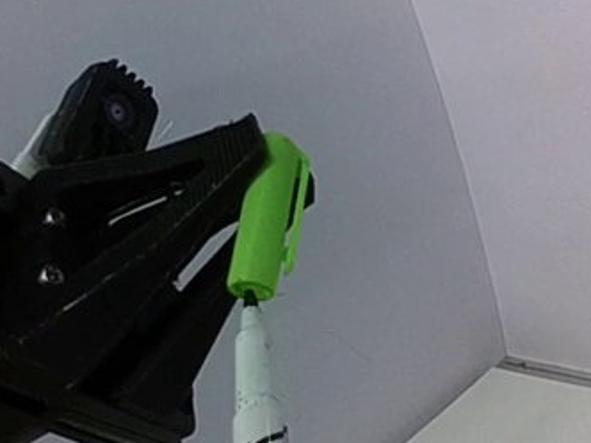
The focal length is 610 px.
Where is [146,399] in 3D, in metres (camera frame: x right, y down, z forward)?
(-0.041, 0.050, 0.163)

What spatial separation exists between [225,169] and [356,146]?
57.3 centimetres

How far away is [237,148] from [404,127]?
2.066 ft

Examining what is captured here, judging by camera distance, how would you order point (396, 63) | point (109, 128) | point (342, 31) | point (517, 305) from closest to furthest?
point (109, 128)
point (342, 31)
point (396, 63)
point (517, 305)

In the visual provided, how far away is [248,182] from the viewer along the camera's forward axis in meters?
0.147

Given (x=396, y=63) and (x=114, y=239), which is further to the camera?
(x=396, y=63)

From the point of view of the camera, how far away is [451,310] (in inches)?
31.46

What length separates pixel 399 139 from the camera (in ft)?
2.450

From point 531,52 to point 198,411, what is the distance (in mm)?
537

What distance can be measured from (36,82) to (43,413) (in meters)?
0.413

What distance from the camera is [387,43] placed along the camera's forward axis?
0.737 meters

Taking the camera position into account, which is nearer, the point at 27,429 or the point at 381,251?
the point at 27,429

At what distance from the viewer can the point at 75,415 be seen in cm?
16.2

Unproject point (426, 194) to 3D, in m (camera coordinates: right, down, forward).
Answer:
(0.168, -0.034, 0.773)

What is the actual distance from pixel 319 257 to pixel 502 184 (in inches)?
10.70

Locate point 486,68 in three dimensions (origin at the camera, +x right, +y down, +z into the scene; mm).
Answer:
(237, -187, 716)

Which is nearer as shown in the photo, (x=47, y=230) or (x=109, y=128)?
(x=47, y=230)

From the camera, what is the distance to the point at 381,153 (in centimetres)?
73.0

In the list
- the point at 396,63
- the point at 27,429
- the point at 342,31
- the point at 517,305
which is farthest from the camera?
the point at 517,305

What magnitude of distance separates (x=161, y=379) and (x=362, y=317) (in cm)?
56.5

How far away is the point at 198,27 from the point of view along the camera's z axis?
0.590 metres

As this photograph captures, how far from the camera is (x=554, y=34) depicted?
0.618 meters

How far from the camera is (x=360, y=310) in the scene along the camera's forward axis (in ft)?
2.333
